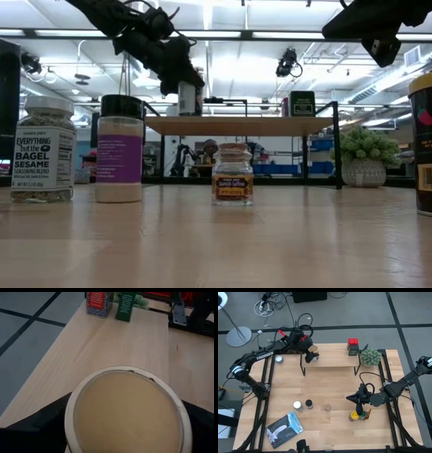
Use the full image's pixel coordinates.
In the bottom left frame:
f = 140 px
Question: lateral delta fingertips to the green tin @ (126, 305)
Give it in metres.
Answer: Right: 0.03 metres.

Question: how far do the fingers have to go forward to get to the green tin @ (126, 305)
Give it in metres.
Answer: 0.21 metres.

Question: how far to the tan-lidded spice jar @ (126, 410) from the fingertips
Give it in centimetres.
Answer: 3 centimetres.

